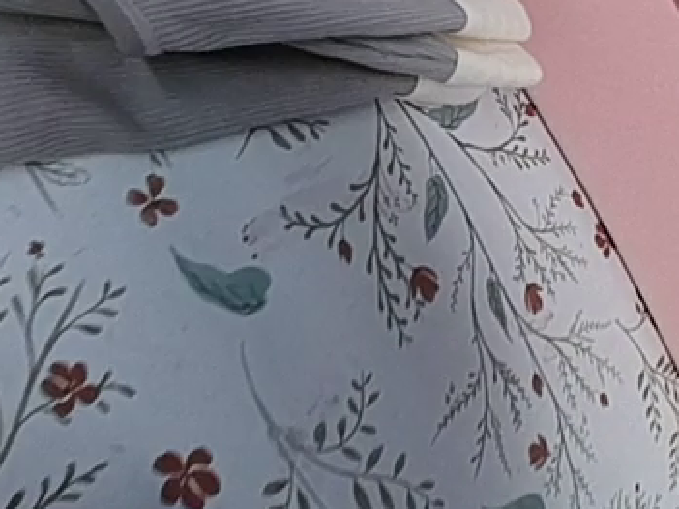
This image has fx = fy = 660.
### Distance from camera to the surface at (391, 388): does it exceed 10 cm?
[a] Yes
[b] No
[a] Yes

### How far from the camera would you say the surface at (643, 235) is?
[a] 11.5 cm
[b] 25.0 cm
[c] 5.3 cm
[b] 25.0 cm

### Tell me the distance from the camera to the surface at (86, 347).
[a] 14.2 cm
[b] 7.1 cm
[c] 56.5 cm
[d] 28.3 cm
[a] 14.2 cm

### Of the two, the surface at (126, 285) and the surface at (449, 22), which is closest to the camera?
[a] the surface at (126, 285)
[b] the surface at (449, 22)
[a] the surface at (126, 285)

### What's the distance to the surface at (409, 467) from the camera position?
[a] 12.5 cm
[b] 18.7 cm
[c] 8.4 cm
[b] 18.7 cm

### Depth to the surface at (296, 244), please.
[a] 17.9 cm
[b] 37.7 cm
[a] 17.9 cm

